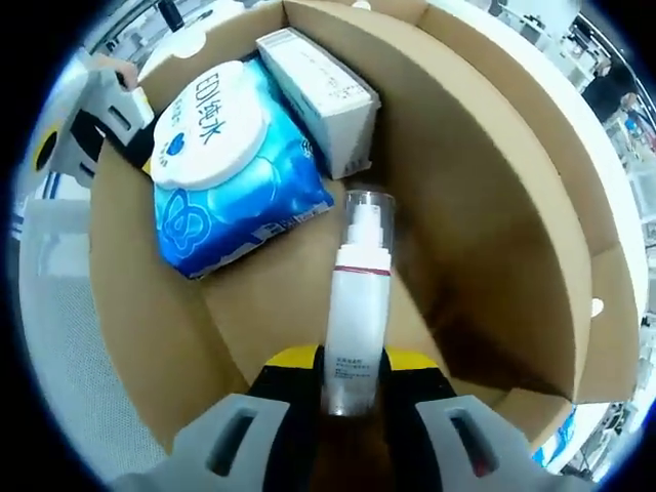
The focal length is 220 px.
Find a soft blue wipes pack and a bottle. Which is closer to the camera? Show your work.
Soft blue wipes pack: at (236, 176), depth ~ 8.0 cm
Bottle: at (363, 265), depth ~ 10.1 cm
Compare the depths: 8.0 < 10.1
Closer: soft blue wipes pack
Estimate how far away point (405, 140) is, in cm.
8.1
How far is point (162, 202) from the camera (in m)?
0.081
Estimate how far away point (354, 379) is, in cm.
9.4
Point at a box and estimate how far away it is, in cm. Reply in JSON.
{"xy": [493, 286], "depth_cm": 7.2}
